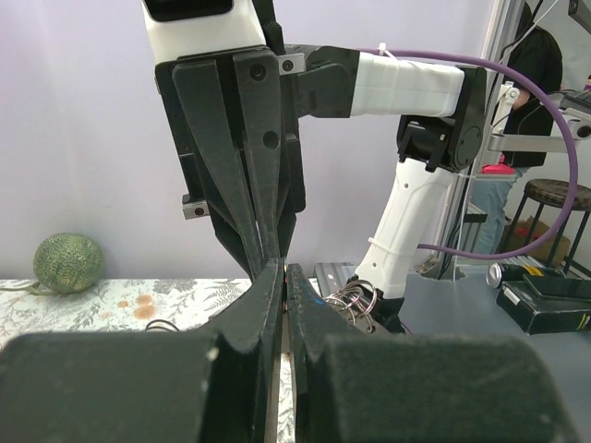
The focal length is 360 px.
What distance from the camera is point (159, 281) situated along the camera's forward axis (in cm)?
77.4

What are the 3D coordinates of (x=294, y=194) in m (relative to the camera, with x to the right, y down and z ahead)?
(0.004, -0.019, 0.228)

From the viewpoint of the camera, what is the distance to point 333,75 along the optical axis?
0.295 metres

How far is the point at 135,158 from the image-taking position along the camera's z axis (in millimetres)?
710

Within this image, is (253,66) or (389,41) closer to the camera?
(253,66)

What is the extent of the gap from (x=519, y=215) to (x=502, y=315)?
1529 mm

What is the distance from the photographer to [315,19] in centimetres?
62.8

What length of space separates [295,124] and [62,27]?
61.1 centimetres

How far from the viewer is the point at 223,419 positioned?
0.116 ft

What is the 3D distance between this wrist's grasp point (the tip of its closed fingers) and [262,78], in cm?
9.4

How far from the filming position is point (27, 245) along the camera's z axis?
30.26 inches

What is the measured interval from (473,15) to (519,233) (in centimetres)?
189.3

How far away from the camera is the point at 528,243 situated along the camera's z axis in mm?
2176

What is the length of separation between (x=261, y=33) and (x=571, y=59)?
122.10 inches

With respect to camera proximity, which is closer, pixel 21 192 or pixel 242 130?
pixel 242 130

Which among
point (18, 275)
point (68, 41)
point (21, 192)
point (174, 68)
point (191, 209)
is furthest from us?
point (18, 275)

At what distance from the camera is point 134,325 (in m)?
0.664

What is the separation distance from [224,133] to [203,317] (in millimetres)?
588

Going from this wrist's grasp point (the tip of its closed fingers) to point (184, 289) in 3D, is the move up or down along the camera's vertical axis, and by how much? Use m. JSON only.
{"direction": "down", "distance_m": 0.116}

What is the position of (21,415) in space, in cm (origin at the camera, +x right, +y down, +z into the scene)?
(-2.2, 1.5, 2.9)

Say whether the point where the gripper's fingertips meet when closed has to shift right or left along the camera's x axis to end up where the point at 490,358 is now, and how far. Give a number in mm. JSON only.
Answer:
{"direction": "right", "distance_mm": 19}

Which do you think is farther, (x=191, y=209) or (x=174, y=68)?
(x=191, y=209)

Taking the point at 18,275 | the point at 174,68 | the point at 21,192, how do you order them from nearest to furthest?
the point at 174,68, the point at 21,192, the point at 18,275

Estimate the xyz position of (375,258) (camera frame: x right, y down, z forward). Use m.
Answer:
(0.124, 0.048, 0.516)

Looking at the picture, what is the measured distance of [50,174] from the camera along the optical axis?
2.327ft

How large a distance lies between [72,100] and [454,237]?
82.1cm

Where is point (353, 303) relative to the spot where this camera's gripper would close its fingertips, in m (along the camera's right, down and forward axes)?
(0.096, 0.097, 0.381)
